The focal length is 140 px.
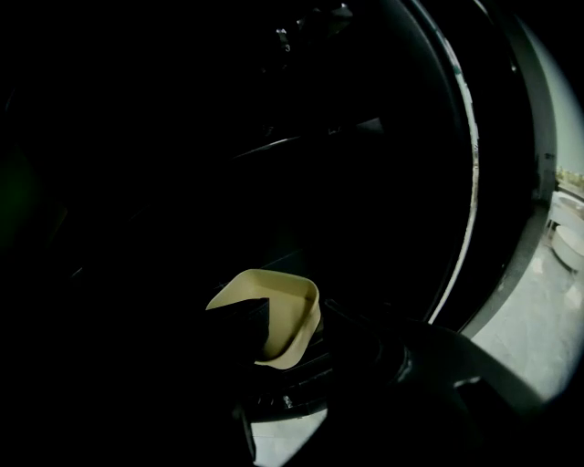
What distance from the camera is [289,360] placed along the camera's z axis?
0.363 feet
